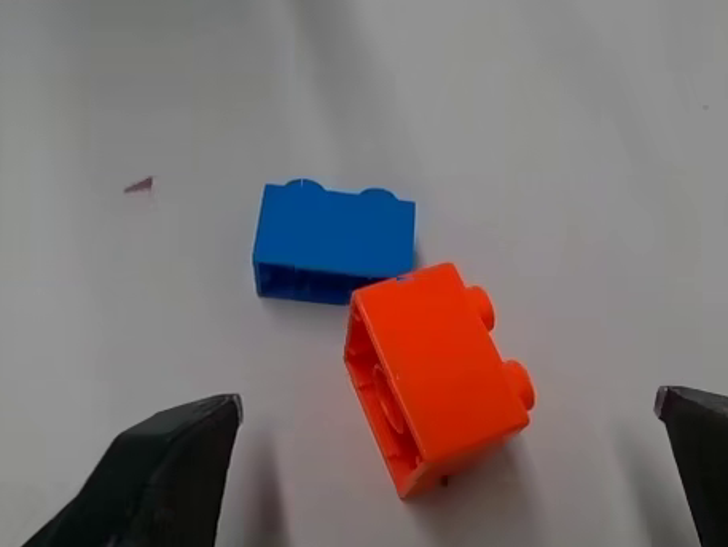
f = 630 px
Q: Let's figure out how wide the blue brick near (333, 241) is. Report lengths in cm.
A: approx. 3.2 centimeters
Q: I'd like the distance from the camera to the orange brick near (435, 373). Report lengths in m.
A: approx. 0.102 meters
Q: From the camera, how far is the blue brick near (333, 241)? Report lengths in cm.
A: approx. 12.7 centimeters
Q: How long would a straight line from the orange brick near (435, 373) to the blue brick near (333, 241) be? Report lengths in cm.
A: approx. 4.1 centimeters
